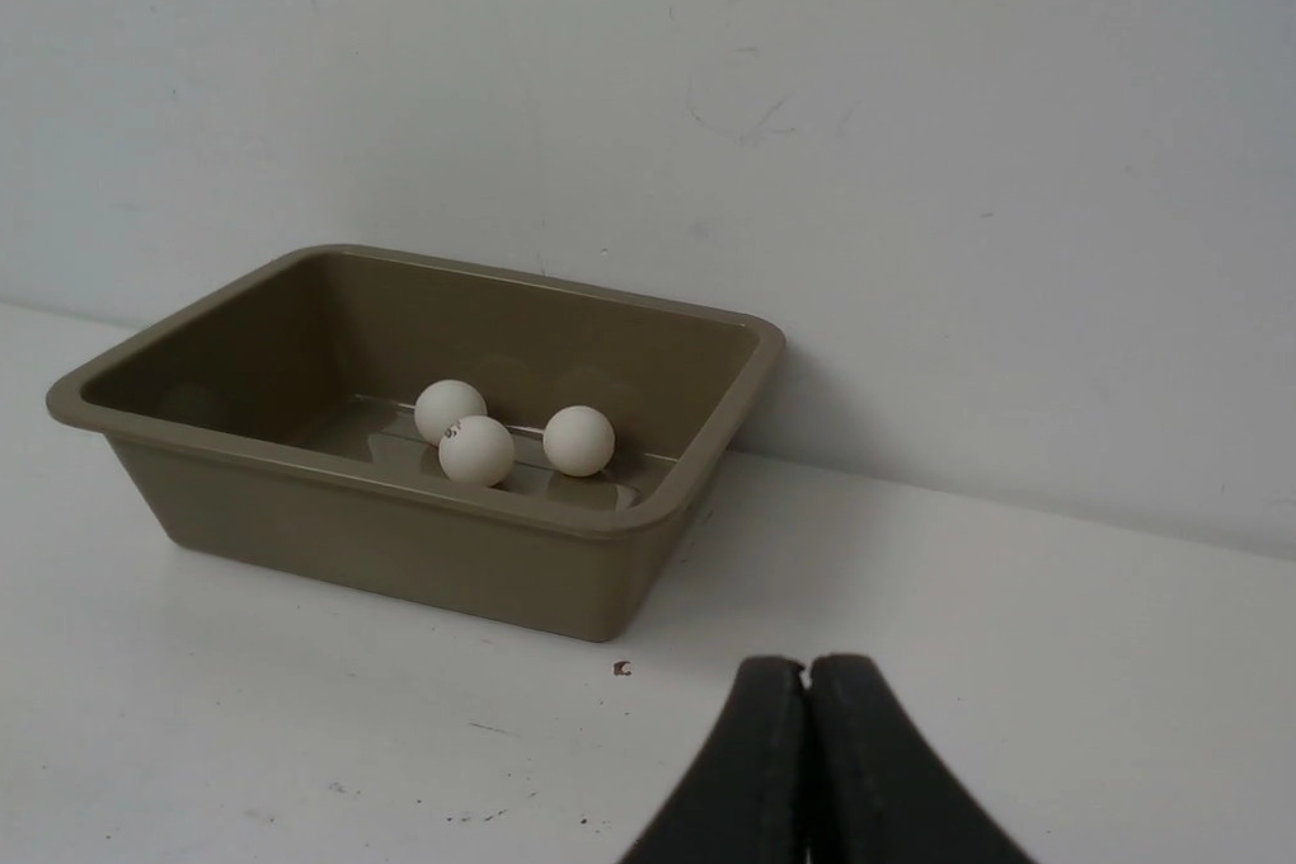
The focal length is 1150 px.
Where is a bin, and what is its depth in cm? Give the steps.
Position in the image: (378, 543)
Endpoints: (79, 366), (705, 485)
Span in pixels = sqrt((705 - 79)^2 + (485 - 366)^2) = 637 px
True span ≈ 31.0 cm
Depth = focal length * true span / span in pixels = 1150 * 31.0 / 637 = 56.0 cm
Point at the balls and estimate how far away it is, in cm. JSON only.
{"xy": [477, 452], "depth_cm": 62.8}
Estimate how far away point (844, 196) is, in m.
0.616
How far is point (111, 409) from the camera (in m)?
0.516
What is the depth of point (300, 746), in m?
0.480
